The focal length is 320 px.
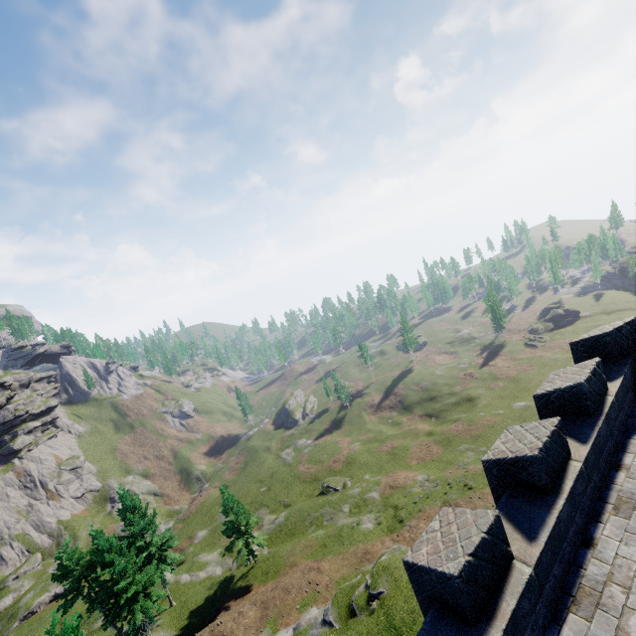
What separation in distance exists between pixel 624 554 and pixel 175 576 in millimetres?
53134

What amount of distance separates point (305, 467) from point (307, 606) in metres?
32.6

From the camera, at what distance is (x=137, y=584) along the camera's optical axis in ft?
94.2

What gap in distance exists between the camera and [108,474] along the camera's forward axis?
7038 centimetres

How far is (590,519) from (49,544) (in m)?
80.2

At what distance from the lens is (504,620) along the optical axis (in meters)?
4.55

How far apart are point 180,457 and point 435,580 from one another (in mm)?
86215

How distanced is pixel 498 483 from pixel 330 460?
58675 millimetres

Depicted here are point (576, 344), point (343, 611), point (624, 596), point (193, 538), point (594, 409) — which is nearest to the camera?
point (624, 596)

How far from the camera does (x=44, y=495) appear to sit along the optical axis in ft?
199

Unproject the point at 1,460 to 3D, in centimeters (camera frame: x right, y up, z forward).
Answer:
(-6149, -2771, 6178)

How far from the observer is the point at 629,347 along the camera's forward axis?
935 centimetres

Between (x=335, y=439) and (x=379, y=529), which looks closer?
(x=379, y=529)

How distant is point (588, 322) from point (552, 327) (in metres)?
7.45

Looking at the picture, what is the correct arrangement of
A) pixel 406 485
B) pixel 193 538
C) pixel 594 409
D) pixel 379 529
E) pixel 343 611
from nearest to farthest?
pixel 594 409 < pixel 343 611 < pixel 379 529 < pixel 406 485 < pixel 193 538

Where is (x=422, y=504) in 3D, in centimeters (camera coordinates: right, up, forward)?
(1227, -2181, 3722)

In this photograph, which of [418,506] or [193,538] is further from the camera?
[193,538]

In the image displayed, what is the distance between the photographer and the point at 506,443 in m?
7.01

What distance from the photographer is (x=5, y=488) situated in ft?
191

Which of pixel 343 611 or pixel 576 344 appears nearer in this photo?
pixel 576 344

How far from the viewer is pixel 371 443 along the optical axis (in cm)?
6297

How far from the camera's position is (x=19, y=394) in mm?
68812

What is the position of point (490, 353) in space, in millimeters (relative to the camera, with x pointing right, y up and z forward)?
(42968, -8792, 79250)
